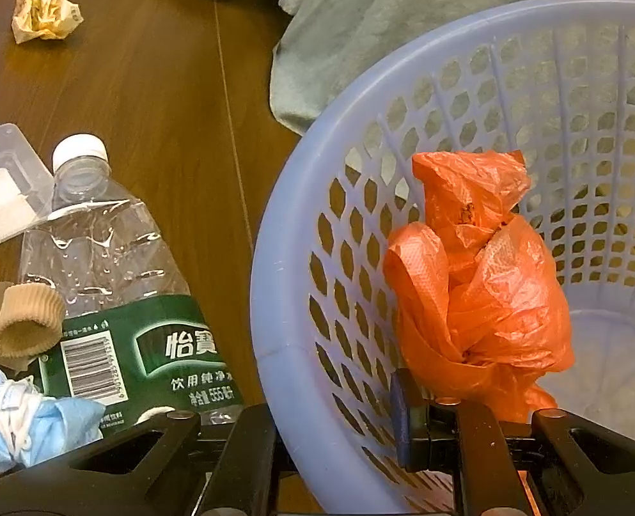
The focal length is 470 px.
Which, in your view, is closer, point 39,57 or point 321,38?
point 39,57

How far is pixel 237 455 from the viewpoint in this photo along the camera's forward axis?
0.075 meters

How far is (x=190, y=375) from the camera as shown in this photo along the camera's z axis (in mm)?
187

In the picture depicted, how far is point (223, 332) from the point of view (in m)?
0.265

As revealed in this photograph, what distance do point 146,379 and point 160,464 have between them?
11.8 cm

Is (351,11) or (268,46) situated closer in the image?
(351,11)

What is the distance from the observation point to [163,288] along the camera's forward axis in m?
0.213

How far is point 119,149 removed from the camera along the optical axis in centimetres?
31.4

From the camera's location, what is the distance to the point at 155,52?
424 mm

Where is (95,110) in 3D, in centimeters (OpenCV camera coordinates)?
(-17.3, -11.4, 32.6)

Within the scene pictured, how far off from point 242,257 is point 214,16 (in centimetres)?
39.7

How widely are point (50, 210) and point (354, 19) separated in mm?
337

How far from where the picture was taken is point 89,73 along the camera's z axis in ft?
1.151

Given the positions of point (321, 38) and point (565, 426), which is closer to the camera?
point (565, 426)

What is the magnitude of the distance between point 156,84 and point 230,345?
260mm

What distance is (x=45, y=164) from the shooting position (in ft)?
0.885

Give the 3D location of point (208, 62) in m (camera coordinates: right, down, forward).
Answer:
(-0.116, -0.203, 0.456)

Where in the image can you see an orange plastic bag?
(480, 298)
